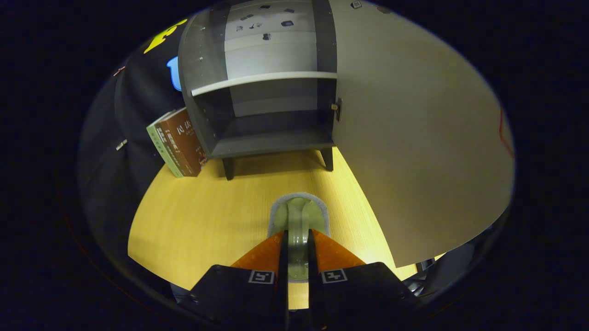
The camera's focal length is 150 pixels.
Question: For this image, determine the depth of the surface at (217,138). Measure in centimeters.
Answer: 39cm.

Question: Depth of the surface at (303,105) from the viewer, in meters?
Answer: 0.56m.

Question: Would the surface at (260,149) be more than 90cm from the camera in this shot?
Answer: Nope.

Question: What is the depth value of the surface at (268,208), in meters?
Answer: 0.34m.

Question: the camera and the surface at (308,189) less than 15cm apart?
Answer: Nope.

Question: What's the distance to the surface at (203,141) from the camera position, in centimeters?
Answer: 31cm.

